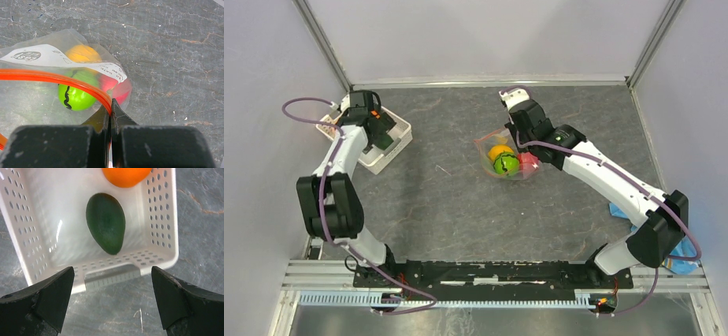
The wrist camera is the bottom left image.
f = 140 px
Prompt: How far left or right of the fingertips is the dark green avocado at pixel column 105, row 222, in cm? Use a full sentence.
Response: The left/right displacement of the dark green avocado at pixel column 105, row 222 relative to the tool tip is 0.9 centimeters left.

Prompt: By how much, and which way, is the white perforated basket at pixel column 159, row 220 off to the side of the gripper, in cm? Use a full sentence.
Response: The left/right gap between the gripper fingers and the white perforated basket at pixel column 159, row 220 measures 7.8 centimeters right.

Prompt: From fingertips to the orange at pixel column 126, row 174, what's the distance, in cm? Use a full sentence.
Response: The gap between the jaw tips and the orange at pixel column 126, row 174 is about 12.6 centimeters.

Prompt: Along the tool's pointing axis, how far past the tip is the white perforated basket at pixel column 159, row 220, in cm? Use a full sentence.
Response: The white perforated basket at pixel column 159, row 220 lies ahead of the gripper tips, along the gripper axis, by 10.1 centimeters.

